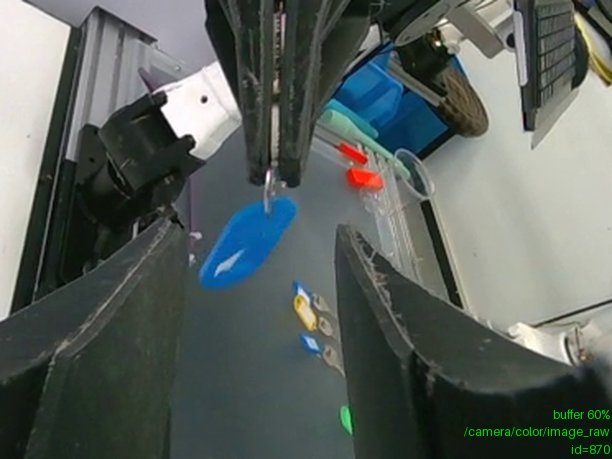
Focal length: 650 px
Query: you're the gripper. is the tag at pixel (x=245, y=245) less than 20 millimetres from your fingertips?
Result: No.
